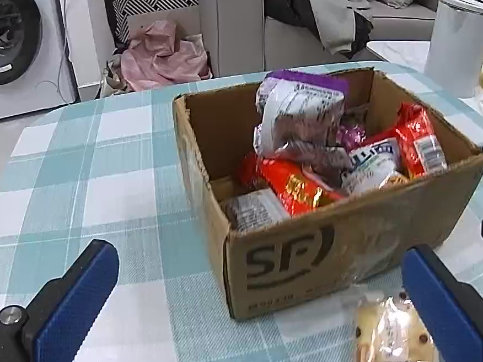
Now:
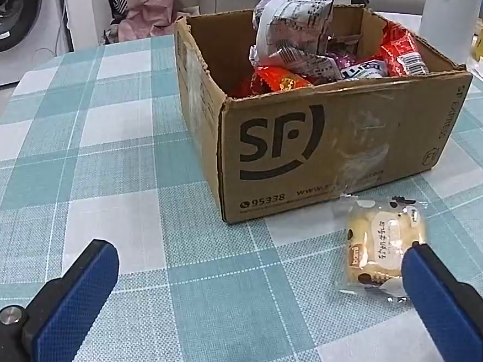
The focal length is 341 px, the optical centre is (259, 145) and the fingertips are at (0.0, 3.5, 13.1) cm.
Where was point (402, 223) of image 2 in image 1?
[410, 319]
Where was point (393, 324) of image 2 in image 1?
out of view
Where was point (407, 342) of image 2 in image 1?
out of view
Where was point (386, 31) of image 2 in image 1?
[400, 113]
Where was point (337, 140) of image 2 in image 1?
[347, 247]
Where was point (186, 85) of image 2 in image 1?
[188, 175]
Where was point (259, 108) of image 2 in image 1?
[266, 237]
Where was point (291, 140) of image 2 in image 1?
[299, 256]
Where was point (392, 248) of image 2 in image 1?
[399, 348]
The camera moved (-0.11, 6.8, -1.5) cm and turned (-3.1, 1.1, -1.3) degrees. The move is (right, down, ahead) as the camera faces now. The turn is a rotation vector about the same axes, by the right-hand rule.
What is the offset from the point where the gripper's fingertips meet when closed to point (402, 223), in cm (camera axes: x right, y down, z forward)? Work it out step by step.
Match in image 1: (410, 319)
Lens distortion: too large to triangulate
Depth by eye ≈ 25.2 cm
Right of the camera ≈ 11.6 cm
Down from the camera ≈ 6.4 cm
From the fingertips = (right, down, depth) - fingertips = (11.6, 6.4, 25.2) - (0.0, 3.5, 13.1) = (11.6, 2.9, 12.1) cm
Between the fingers? no
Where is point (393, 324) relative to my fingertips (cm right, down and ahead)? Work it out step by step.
Match in image 1: out of view, so can't triangulate
Depth by eye ≈ 21.4 cm
Right of the camera ≈ 10.0 cm
Down from the camera ≈ 13.4 cm
From the fingertips = (right, down, depth) - fingertips = (10.0, 13.4, 21.4) - (0.0, 3.5, 13.1) = (10.0, 9.9, 8.3) cm
Between the fingers? no
